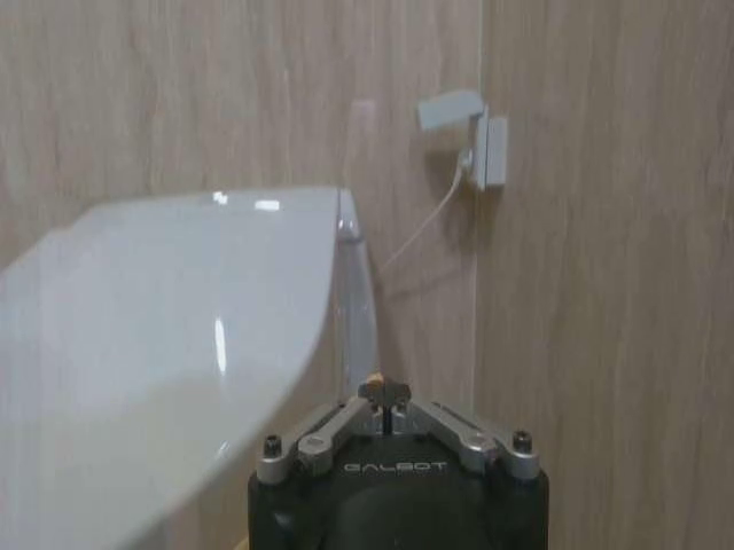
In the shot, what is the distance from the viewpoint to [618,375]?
0.428 m

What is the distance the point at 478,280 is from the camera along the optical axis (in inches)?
31.89

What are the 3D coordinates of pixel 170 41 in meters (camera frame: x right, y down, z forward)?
(-0.396, -0.355, 0.729)

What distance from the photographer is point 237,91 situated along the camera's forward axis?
742 millimetres

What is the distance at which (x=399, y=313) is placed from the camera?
0.812 metres

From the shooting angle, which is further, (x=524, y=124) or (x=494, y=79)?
(x=494, y=79)

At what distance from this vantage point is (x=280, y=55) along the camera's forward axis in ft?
2.416

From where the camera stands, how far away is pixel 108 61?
0.724m

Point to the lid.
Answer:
(162, 322)

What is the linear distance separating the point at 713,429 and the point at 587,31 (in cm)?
37.2

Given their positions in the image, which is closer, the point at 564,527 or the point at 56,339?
the point at 56,339

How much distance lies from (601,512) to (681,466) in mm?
148

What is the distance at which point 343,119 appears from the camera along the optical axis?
0.750 meters

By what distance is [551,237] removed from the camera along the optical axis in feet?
1.888

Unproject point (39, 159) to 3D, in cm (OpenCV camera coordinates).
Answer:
(-65.7, -18.0, 73.1)

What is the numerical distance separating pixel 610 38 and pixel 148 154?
797mm

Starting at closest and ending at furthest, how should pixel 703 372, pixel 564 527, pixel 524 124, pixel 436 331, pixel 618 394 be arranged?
1. pixel 703 372
2. pixel 618 394
3. pixel 564 527
4. pixel 524 124
5. pixel 436 331

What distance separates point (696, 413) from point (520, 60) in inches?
20.39
